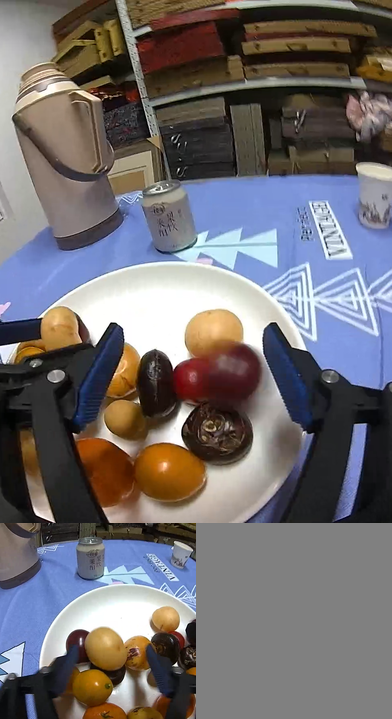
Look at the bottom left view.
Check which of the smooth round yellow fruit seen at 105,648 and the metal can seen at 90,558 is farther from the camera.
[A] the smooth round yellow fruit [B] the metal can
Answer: [B]
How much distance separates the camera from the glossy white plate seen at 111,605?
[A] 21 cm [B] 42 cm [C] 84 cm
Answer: [A]
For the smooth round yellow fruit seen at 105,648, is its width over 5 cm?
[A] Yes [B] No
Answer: [B]
